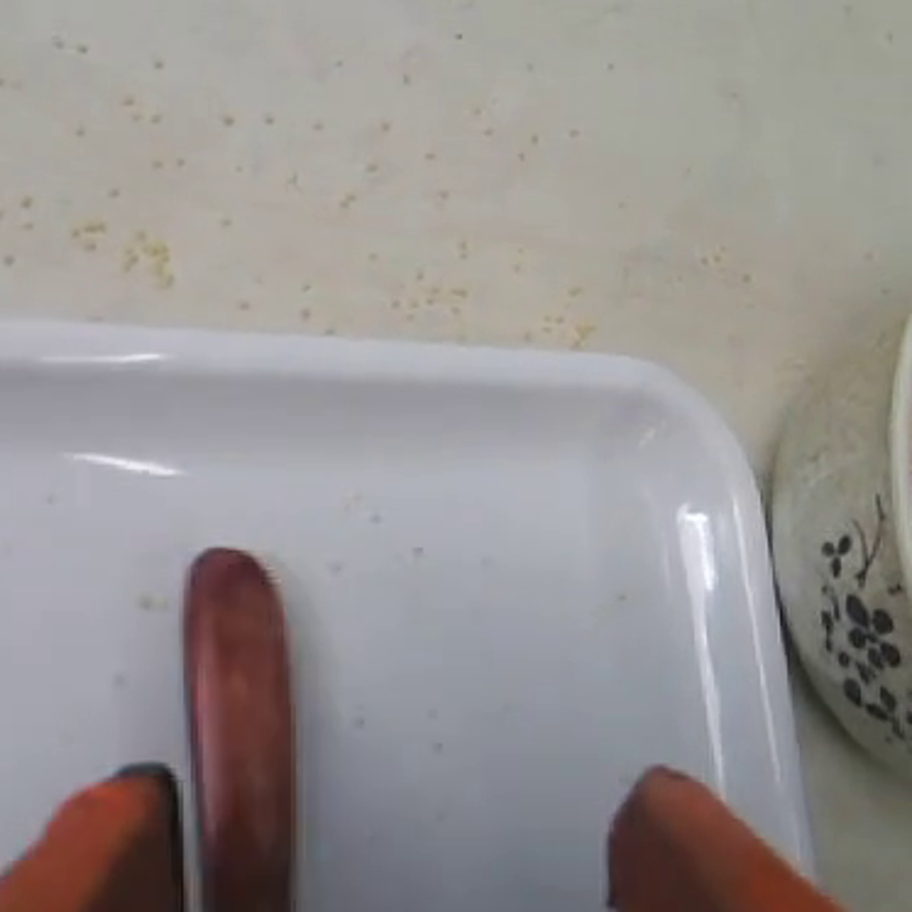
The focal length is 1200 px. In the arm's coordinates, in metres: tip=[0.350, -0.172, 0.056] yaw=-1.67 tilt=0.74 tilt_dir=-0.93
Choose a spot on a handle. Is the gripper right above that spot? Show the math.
Handle: pixel (238, 810)
Where the gripper would land: (197, 804)
Offset right in the image: about 0.006 m
Offset up in the image: about -0.001 m
Image right, in the arm's axes = (cos(yaw), sin(yaw)) = (cos(-1.67), sin(-1.67)) = (-0.099, -0.995)
Image up, in the arm's axes = (-sin(yaw), cos(yaw)) = (0.995, -0.099)
Move = offset right * image right + offset up * image up = 0.006 * (-0.099, -0.995) + (-0.001) * (0.995, -0.099) = (-0.002, -0.006) m
Target = tip + move = (0.350, -0.172) + (-0.002, -0.006) = (0.348, -0.178) m
Distance to move = sqrt((-0.002)^2 + (-0.006)^2) = 0.006 m
Lined up (within 0.02 m)? 0.006 < 0.02, so yes
